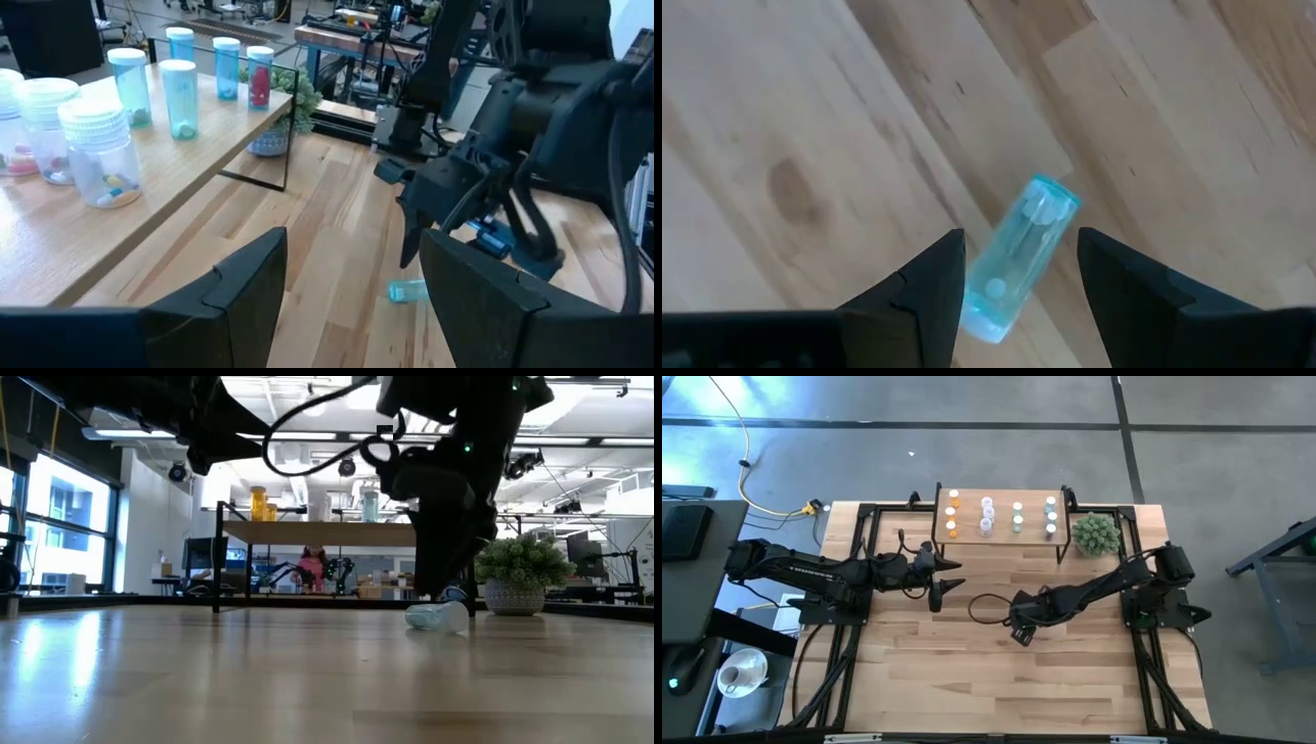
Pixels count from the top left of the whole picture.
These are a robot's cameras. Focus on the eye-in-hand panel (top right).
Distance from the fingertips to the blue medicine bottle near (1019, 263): 2.1 cm.
